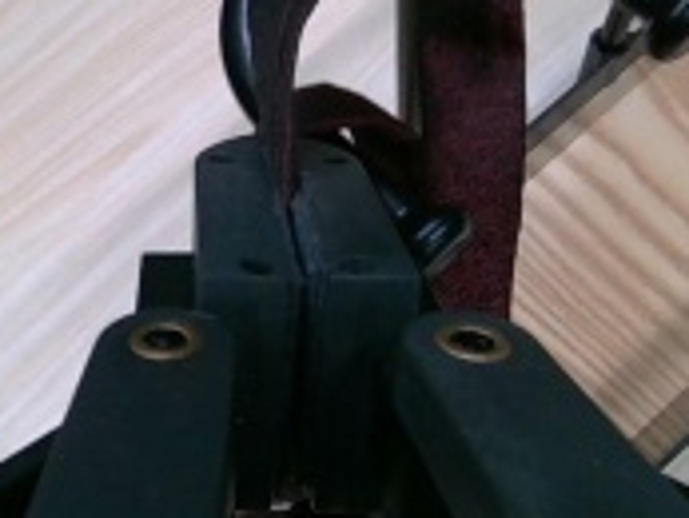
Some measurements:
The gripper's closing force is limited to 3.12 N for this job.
Prompt: Is the spot at pixel (x=328, y=456) nearer the camera than the spot at pixel (x=169, y=37) is?
Response: Yep

Prompt: Give the depth of the spot at pixel (x=13, y=308) relative to the camera. In millimetres, please. Just the number.
Response: 317

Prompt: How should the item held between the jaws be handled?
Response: Grip it firmly and move slowly, since it is soft and can slip or snag.

Prompt: Between the spot at pixel (x=551, y=460) and the point at (x=471, y=61), which is further from where the shot was taken?
Response: point at (x=471, y=61)

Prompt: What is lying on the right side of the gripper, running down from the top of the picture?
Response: A dark red fabric band

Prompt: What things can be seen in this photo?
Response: Black gripper, dark red fabric, black and metal parts, wood-grain surface

Prompt: Has the spot at pixel (x=412, y=508) got more than 40 millimeters of space between it and the camera?
Response: Yep

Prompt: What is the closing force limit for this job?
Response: The closing force limit is 3.12 N.

